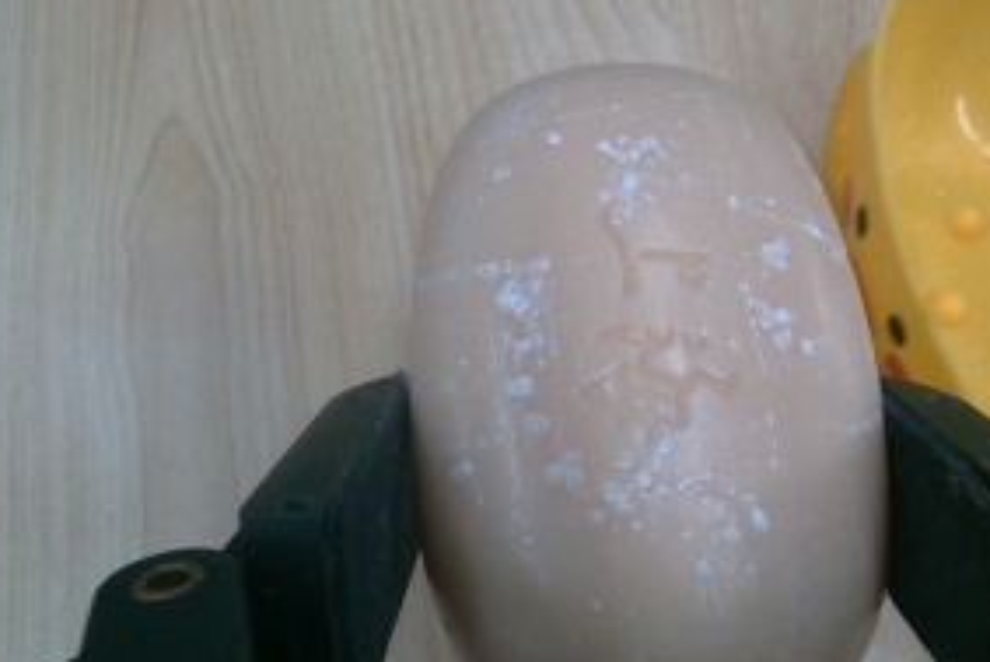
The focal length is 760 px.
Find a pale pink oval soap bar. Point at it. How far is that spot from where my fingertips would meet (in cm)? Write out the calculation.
Where the fingertips would meet: pixel (639, 436), depth ≈ 11.2 cm
Pale pink oval soap bar: pixel (645, 383), depth ≈ 7.5 cm
Forward = object depth - fingertip depth = 7.5 - 11.2 = -3.7 cm
Right of the fingertips ≈ -0.2 cm
Down from the fingertips ≈ -0.7 cm
Distance = sqrt(forward^2 + right^2 + down^2) = sqrt((-3.7)^2 + (-0.2)^2 + (-0.7)^2) = 3.8 cm
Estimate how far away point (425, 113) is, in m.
0.193
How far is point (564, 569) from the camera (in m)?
0.074
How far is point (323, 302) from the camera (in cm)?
17.7
